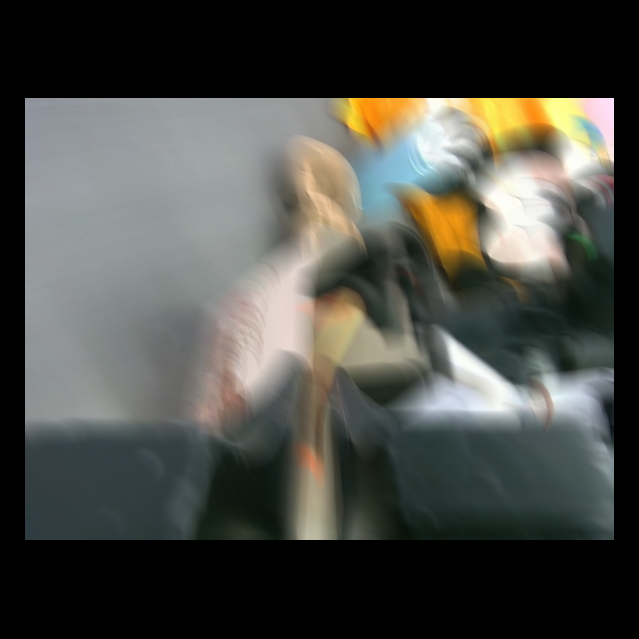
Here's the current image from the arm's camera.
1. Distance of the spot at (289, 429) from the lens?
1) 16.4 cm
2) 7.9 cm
2
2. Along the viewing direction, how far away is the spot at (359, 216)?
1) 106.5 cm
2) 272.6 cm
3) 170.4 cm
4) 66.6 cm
4
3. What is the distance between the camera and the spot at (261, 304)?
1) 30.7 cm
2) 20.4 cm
1
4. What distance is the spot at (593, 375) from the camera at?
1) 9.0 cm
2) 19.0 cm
2
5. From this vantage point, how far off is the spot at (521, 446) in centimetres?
3.3 cm
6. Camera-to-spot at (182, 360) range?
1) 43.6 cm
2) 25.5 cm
1
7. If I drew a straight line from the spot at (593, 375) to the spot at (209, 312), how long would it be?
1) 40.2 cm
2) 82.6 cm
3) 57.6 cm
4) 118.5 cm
1
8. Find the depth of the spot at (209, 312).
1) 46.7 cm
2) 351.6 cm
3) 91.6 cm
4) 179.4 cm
1
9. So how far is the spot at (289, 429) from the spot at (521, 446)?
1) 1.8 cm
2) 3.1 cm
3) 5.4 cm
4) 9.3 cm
3
